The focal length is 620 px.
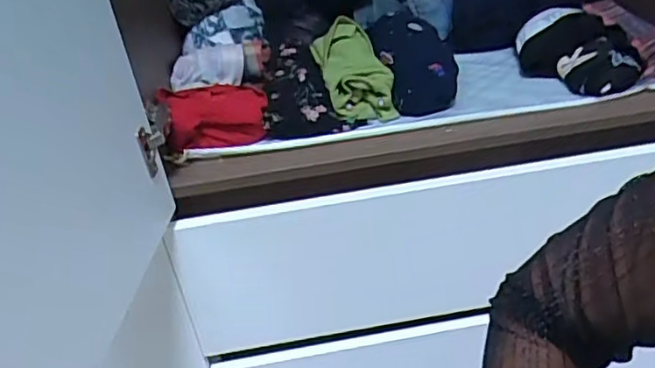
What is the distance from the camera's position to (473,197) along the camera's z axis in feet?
2.73

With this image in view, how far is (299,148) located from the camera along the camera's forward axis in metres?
0.82

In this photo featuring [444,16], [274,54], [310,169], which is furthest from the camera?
[444,16]

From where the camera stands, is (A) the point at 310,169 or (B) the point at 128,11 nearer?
(A) the point at 310,169

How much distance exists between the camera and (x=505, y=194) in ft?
2.74

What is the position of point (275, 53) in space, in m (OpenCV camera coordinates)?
(-0.079, -0.199, 0.937)

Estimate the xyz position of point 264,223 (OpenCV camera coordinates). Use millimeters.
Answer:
(-84, 53, 821)

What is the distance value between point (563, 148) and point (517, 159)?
63 mm

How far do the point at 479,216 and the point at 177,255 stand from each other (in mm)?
416

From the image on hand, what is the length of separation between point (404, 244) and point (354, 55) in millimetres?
281

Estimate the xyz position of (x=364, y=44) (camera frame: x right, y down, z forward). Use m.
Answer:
(0.057, -0.213, 0.930)

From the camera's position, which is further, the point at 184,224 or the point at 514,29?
the point at 514,29

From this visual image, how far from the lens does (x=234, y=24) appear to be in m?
1.00

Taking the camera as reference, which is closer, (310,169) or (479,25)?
(310,169)

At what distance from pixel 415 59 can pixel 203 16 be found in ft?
1.19

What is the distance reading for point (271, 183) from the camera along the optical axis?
80.4 cm

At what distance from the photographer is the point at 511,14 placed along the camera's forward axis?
39.99 inches

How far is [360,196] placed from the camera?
31.86 inches

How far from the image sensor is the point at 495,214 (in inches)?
33.59

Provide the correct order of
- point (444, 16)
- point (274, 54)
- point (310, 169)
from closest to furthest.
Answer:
point (310, 169), point (274, 54), point (444, 16)

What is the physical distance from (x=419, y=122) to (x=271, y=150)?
206 millimetres

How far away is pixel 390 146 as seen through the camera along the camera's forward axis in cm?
80.2

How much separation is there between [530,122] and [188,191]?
46.1cm
